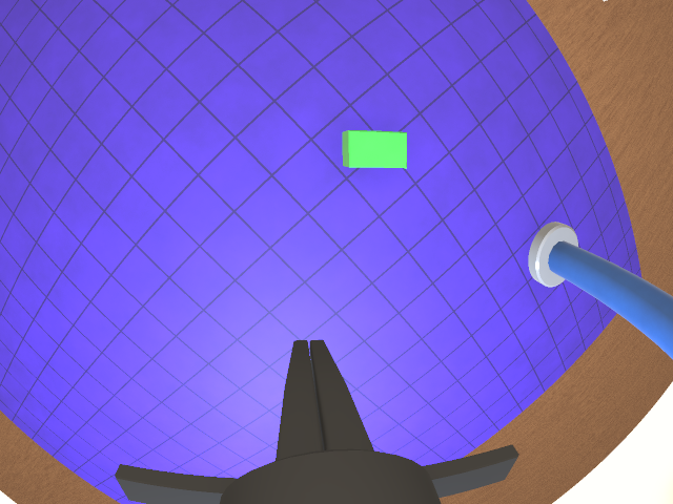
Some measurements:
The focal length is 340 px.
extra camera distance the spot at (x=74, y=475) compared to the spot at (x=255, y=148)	121.4 centimetres.
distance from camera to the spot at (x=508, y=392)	48.9 centimetres.
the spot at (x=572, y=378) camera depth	185.5 centimetres.
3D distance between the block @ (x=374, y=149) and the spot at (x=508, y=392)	45.6 centimetres.
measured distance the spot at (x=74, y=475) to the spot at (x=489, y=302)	285.7 centimetres.
